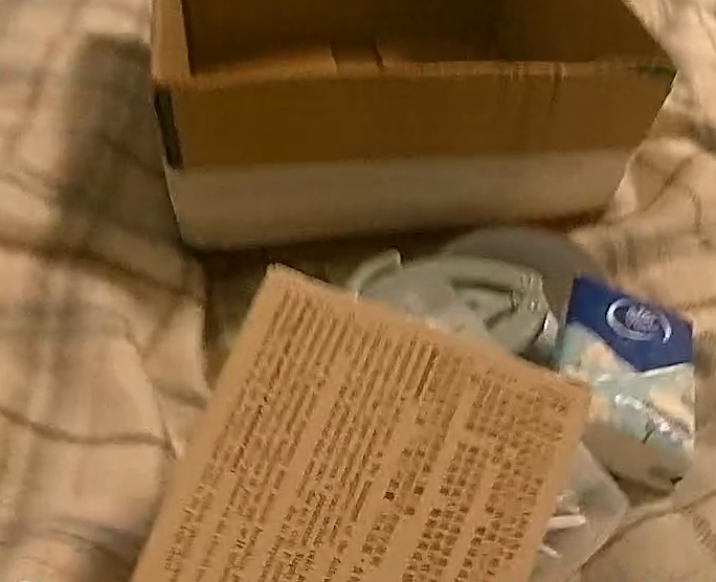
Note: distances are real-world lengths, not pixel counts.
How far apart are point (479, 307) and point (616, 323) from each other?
54 mm

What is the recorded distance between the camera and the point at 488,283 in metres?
0.249

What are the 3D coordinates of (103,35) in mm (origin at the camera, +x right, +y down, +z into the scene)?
(-149, -160, 345)

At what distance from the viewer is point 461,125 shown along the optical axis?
23.5 centimetres

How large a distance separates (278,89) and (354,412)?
130mm

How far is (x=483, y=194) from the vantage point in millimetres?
265

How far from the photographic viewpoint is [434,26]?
1.295 feet

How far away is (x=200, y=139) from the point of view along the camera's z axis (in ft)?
0.746

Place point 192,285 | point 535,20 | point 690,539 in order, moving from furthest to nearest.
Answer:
point 535,20 > point 192,285 > point 690,539

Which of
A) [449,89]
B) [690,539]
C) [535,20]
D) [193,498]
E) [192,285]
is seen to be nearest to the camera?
[193,498]

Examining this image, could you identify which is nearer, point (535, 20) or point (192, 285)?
point (192, 285)

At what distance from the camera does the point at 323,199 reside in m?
0.259

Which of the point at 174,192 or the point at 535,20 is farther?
the point at 535,20

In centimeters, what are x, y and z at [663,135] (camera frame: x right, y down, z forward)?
(17.6, -9.6, 33.8)

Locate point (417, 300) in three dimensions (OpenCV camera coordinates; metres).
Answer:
(0.023, 0.004, 0.247)

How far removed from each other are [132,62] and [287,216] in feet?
0.527

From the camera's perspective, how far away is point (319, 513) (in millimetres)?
124

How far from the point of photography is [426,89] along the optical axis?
8.74 inches

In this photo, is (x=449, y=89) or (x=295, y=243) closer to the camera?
(x=449, y=89)

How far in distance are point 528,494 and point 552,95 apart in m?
0.161

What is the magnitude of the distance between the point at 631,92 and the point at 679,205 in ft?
0.304

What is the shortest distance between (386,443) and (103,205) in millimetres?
194

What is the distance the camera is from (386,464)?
0.127 m
